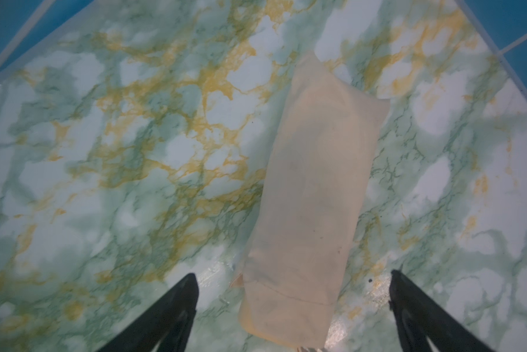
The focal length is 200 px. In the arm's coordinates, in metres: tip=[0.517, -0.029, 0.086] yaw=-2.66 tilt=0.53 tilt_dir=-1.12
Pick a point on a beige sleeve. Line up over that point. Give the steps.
Beige sleeve: at (316, 183)
Where the gripper would land: (288, 260)
Offset right in the picture ≈ 0.017 m
Offset up in the picture ≈ 0.045 m
Picture right, in the arm's axes = (cos(yaw), sin(yaw)) = (cos(-2.66), sin(-2.66)) = (-0.886, -0.463)
Picture up, in the arm's axes = (-sin(yaw), cos(yaw)) = (0.463, -0.886)
Move = offset right · picture right + offset up · picture up = 0.017 · (-0.886, -0.463) + 0.045 · (0.463, -0.886) = (0.006, -0.048) m
Goal = tip + move = (0.517, -0.029) + (0.006, -0.048) = (0.523, -0.077) m
Distance to move = √(0.006² + (-0.048)²) = 0.048 m
Already lined up (within 0.02 m)? 0.048 ≥ 0.02, so no
